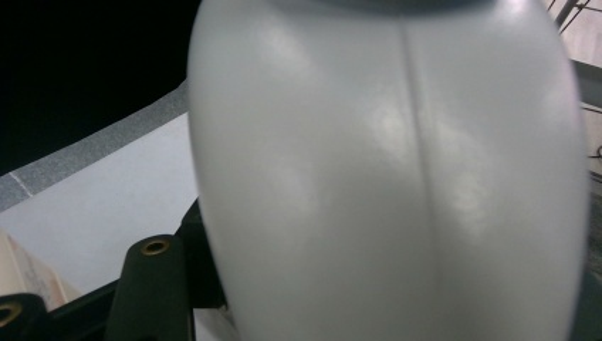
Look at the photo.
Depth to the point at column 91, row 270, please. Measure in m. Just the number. 0.312
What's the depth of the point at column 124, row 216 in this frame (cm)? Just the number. 35.6
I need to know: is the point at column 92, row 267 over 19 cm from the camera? yep
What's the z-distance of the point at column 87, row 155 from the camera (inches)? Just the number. 47.8
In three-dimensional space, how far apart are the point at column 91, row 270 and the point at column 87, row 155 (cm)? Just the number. 111.2
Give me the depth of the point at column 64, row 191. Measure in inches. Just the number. 14.9
